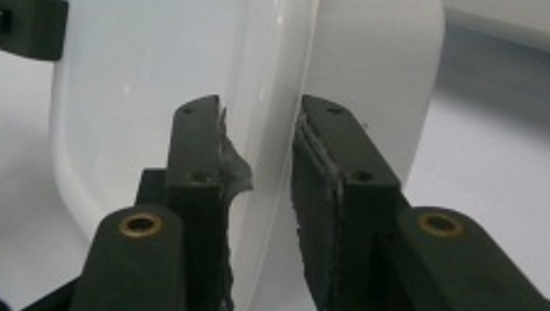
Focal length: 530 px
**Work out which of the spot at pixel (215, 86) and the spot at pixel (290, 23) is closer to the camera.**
spot at pixel (290, 23)

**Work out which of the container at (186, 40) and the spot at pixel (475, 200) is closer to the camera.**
container at (186, 40)

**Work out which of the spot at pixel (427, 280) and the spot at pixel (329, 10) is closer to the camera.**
spot at pixel (427, 280)

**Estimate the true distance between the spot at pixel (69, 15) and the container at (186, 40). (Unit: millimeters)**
81

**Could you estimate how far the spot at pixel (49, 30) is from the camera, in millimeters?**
183

